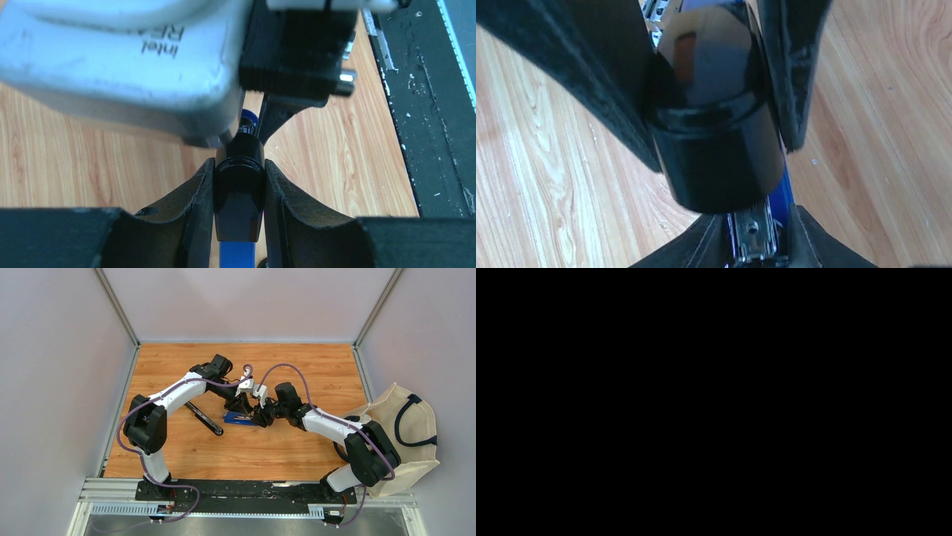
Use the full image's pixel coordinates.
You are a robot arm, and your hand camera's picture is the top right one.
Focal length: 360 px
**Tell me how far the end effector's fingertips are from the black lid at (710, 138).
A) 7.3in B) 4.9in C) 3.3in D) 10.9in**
C) 3.3in

